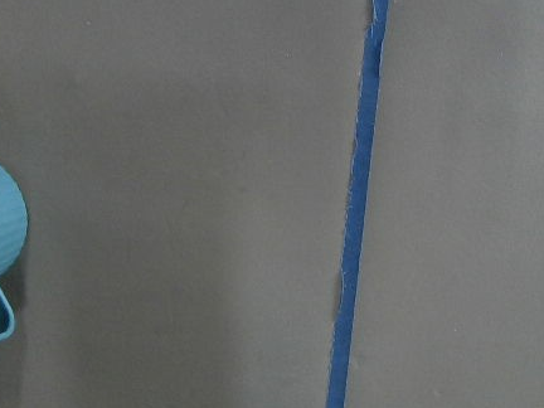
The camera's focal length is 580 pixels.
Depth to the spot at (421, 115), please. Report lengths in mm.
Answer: I'd estimate 307 millimeters.
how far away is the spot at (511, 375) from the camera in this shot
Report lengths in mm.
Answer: 328 millimeters, roughly.
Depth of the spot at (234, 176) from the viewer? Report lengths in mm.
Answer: That's 320 millimeters.
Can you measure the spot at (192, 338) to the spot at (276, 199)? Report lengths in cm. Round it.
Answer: They're about 9 centimeters apart.
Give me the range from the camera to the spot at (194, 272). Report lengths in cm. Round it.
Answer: The camera is 33 centimeters from the spot at (194, 272).
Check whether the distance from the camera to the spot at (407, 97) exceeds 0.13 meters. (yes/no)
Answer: Yes
